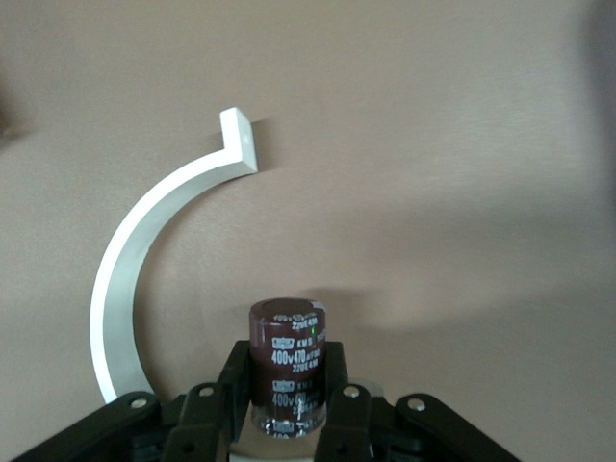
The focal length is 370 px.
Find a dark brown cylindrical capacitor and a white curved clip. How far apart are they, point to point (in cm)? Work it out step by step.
Dark brown cylindrical capacitor: at (287, 326), depth: about 13.1 cm
White curved clip: at (118, 370), depth: about 17.5 cm
Gap in the image plane: about 8.8 cm
Depth gap = 17.5 - 13.1 = 4.4 cm
Total distance = sqrt(gap in the image plane^2 + depth gap^2) = sqrt(8.8^2 + 4.4^2) = 9.8 cm
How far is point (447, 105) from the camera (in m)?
0.179
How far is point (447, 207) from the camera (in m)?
0.180
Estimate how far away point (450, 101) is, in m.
0.179
